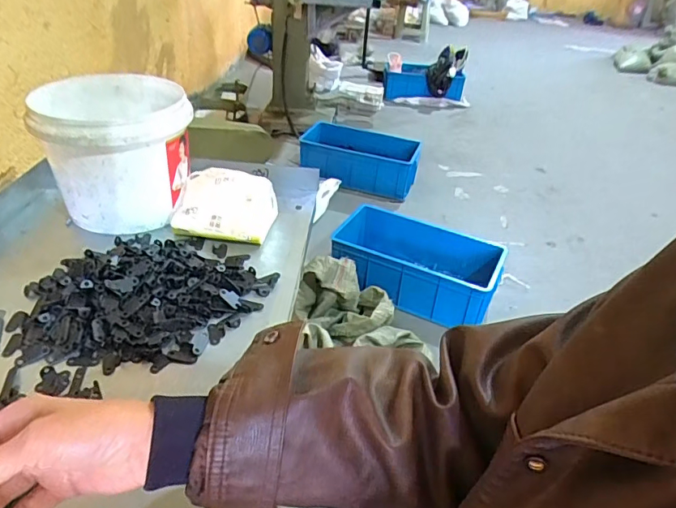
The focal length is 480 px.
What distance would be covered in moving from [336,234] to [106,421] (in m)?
1.504

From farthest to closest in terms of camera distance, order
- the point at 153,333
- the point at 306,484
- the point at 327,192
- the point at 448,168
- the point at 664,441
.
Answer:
the point at 448,168, the point at 327,192, the point at 153,333, the point at 306,484, the point at 664,441

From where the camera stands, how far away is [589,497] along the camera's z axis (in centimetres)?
21.4

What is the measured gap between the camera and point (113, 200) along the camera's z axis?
1.959ft

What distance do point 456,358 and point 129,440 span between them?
0.211m

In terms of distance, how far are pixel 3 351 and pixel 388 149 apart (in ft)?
7.523

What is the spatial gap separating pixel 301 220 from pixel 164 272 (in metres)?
0.224

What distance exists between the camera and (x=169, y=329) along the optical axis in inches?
19.08

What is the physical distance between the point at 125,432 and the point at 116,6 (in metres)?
2.413

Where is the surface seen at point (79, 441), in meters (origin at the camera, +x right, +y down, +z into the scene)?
(-0.141, 0.102, 0.264)

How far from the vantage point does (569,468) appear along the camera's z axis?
0.747 feet

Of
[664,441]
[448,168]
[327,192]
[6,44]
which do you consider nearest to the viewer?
[664,441]

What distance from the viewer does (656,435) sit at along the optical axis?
0.593ft

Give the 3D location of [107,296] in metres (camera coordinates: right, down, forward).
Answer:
(-0.239, 0.044, 0.499)

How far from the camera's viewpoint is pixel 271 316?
1.721 feet

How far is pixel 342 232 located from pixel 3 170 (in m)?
1.189

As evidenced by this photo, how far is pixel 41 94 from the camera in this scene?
63.9cm

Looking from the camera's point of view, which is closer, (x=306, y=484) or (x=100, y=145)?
(x=306, y=484)

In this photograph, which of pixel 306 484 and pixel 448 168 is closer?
pixel 306 484

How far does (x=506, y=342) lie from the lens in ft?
1.077

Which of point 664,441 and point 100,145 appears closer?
point 664,441

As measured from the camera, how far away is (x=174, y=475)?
296mm

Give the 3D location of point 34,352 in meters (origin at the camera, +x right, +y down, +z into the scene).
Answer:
(-0.285, 0.093, 0.453)
